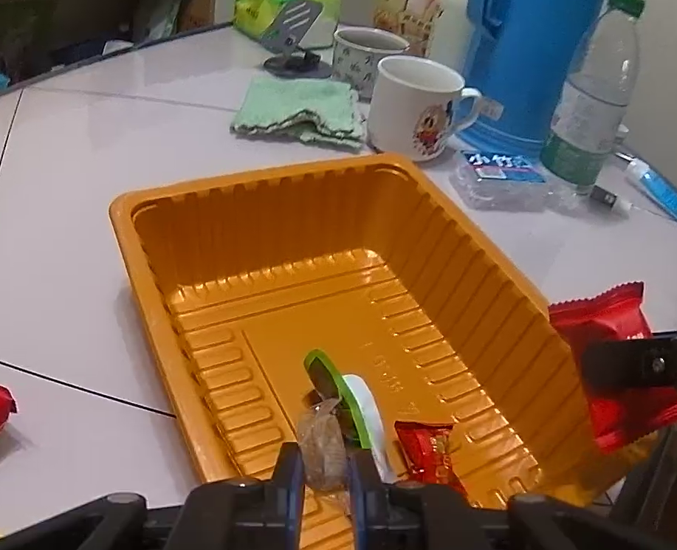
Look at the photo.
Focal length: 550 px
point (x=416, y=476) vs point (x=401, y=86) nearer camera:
Point (x=416, y=476)
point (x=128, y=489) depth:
25.4cm
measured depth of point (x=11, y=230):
38.2cm
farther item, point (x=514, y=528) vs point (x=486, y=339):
Point (x=486, y=339)
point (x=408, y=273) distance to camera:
39.2cm
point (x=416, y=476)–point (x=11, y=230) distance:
35.0cm
